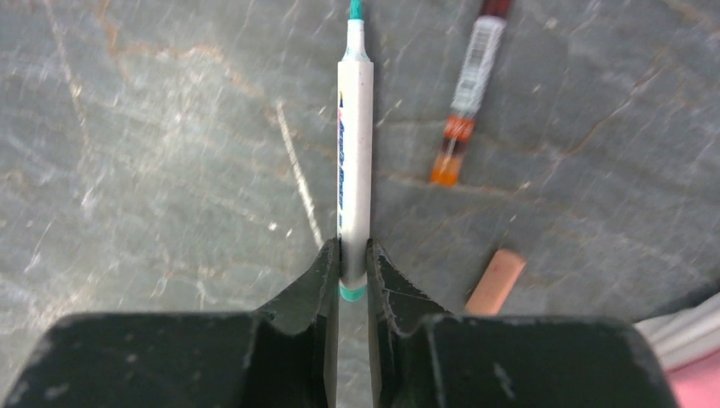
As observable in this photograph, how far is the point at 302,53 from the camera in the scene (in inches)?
5.20

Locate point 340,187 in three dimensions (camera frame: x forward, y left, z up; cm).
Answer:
(13.7, 0.7, 0.7)

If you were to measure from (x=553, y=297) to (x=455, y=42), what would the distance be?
0.379 ft

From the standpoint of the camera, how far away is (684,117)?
138 mm

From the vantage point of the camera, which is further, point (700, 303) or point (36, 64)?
point (700, 303)

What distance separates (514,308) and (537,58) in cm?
10.4

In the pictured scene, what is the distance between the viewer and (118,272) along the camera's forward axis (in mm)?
159

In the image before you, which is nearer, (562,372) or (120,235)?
(562,372)

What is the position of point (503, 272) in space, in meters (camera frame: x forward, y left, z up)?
(0.149, -0.060, -0.027)

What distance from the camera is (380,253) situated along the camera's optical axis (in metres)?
0.122

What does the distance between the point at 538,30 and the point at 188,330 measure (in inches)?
5.70

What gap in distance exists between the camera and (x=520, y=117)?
0.138 meters

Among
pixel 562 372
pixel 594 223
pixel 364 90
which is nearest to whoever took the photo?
pixel 562 372

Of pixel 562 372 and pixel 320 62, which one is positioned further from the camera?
pixel 320 62

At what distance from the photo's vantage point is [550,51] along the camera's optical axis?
0.431 ft

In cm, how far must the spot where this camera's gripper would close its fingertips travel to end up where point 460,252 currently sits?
4.5

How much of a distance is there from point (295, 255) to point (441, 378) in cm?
12.9

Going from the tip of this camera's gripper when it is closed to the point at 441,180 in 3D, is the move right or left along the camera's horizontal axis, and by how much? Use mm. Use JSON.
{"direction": "right", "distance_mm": 33}

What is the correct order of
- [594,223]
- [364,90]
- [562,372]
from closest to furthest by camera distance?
[562,372] < [364,90] < [594,223]

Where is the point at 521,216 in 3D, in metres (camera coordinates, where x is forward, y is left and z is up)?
(0.150, -0.067, -0.005)

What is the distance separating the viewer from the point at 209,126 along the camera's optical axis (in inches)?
5.52

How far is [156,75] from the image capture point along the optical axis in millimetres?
135

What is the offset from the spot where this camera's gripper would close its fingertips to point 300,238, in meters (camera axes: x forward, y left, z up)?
(0.004, 0.023, 0.003)

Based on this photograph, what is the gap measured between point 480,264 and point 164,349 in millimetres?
143

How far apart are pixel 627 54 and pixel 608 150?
0.113 feet

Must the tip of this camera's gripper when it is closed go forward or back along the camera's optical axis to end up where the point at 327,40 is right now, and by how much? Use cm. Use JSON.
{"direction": "back", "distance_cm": 1.9}

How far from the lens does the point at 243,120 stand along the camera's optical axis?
0.139 meters
